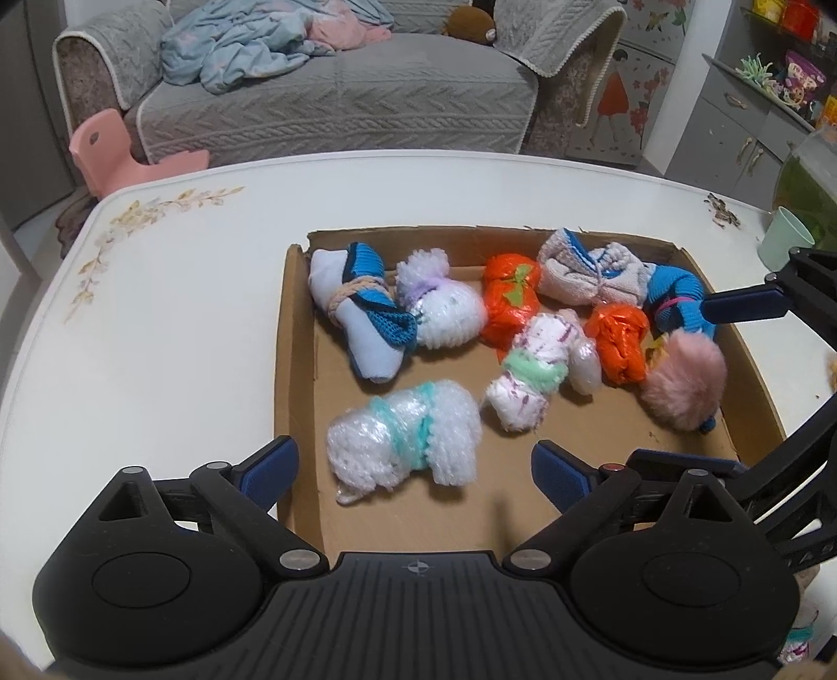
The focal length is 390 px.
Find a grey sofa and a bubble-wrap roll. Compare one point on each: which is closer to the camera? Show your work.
Grey sofa: pixel (334, 99), depth: about 82.2 cm
Bubble-wrap roll: pixel (403, 437), depth: about 17.2 cm
Comparison: 17.2 < 82.2
Closer to the camera: bubble-wrap roll
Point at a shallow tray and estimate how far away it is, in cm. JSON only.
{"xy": [293, 333], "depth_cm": 19.2}
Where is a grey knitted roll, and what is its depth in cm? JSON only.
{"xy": [585, 271], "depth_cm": 24.8}
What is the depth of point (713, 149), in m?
0.96
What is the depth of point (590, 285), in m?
0.25
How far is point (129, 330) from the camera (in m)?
0.24
